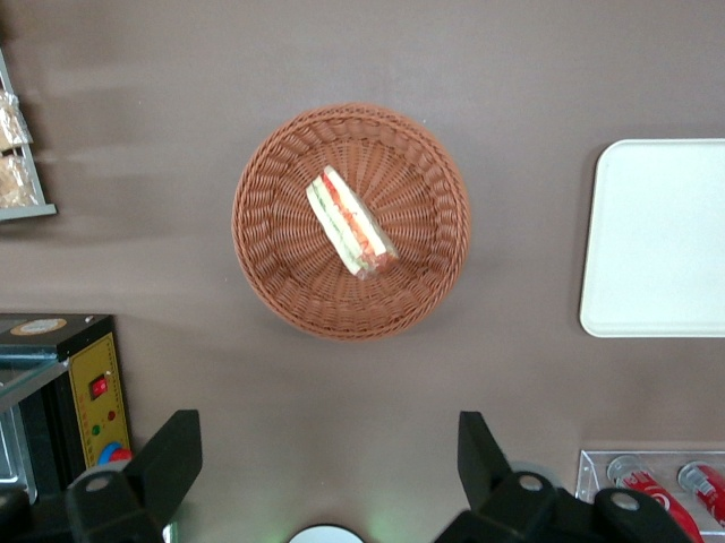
distance from the basket at [265, 265] to the sandwich at [349, 222]? Answer: 5.8 inches
i need the depth for the basket at [265, 265] Answer: 22.7 inches
In the actual world, the spot at pixel [139, 408] is how far from the spot at pixel [252, 216]? Answer: 14.4 inches
Estimate depth: the sandwich at [349, 222]. Answer: 19.5 inches
Could you estimate how far the spot at pixel [27, 42] is from the camera? Answer: 21.7 inches
